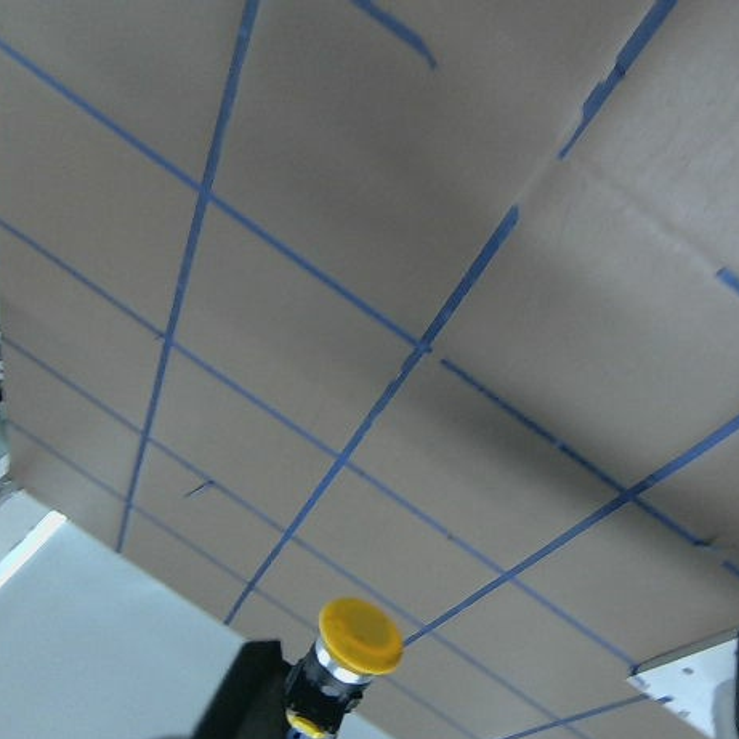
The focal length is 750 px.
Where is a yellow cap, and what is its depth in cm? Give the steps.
Pixel: (359, 634)
Edges: (321, 636), (399, 636)
Size in the image = 399 - 321 = 78 px
Actual size ≈ 4.2 cm
Depth = focal length · actual size / size in the image = 750 · 4.2 / 78 = 40.4 cm
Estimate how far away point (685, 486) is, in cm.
66.5
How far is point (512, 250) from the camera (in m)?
0.577
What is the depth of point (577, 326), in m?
0.599
